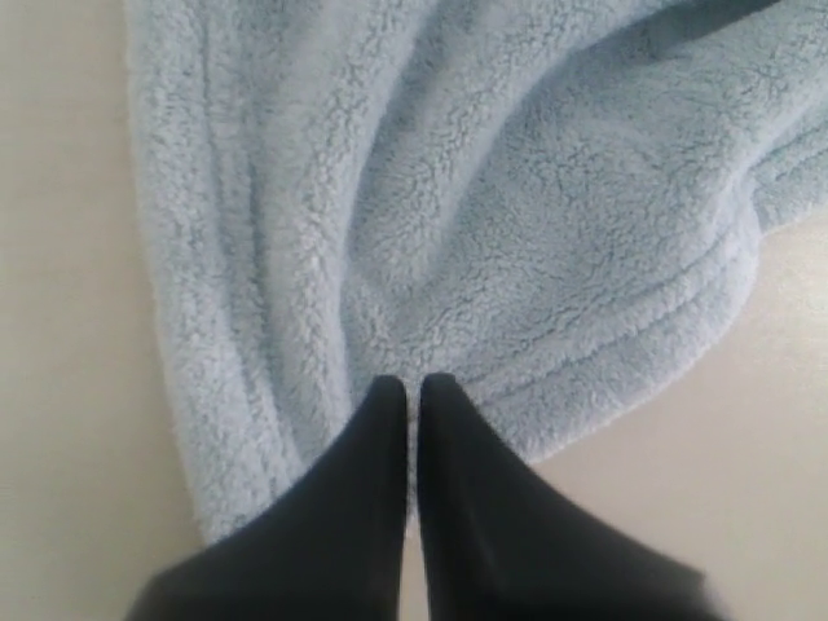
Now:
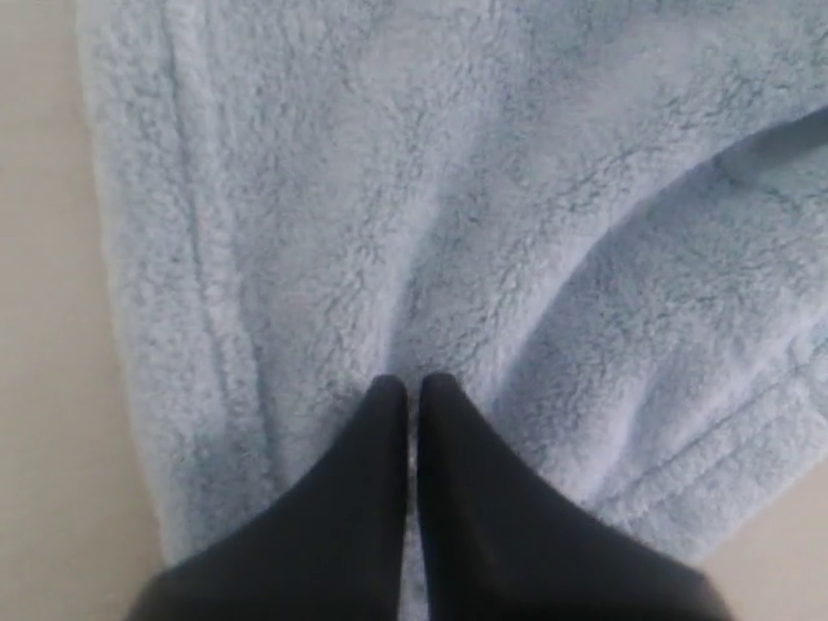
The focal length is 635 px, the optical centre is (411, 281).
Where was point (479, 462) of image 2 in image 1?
on the gripper
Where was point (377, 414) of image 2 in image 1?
on the gripper
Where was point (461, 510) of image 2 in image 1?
on the gripper
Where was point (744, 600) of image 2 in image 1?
[780, 369]
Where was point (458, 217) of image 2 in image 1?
out of view
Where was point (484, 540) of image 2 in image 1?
on the gripper
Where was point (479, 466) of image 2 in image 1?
on the gripper
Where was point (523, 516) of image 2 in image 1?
on the gripper
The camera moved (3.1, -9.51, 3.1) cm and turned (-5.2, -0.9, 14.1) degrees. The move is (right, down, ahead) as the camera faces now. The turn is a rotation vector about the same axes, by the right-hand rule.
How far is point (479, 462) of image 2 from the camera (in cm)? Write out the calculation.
Match in image 1: it moves with the camera, so can't triangulate
Depth ~ 8.3 cm
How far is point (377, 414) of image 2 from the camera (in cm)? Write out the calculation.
Match in image 1: it moves with the camera, so can't triangulate
Depth ~ 9.8 cm
